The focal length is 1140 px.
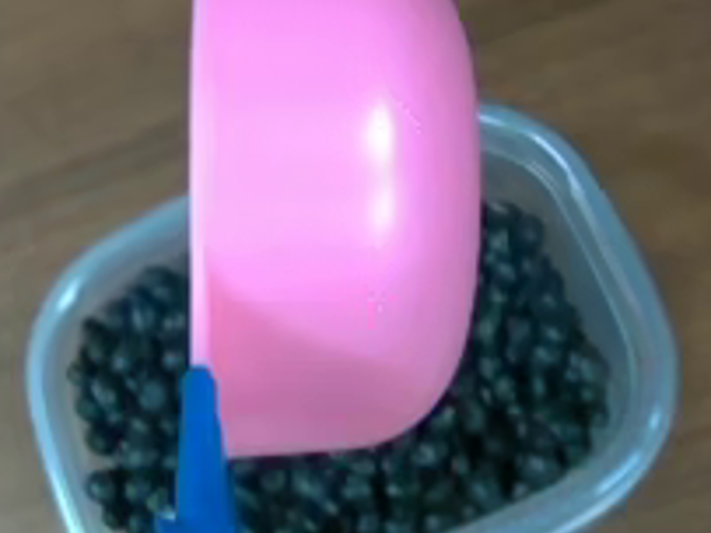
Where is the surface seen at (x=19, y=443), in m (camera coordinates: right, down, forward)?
(-0.114, 0.060, 0.371)

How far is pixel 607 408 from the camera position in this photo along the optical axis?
312mm

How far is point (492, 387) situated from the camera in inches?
12.68

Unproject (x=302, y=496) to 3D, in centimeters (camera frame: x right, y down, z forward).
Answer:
(-1.5, 6.1, 29.8)

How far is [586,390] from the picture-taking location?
12.40 inches

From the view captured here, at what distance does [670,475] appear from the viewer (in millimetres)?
345

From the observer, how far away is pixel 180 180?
1.290ft

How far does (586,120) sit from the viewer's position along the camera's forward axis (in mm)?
382

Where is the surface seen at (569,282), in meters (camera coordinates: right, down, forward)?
(0.057, 0.005, 0.321)

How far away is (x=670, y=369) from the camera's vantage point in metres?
0.281

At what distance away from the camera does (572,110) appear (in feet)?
1.259

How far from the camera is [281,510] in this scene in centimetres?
29.5
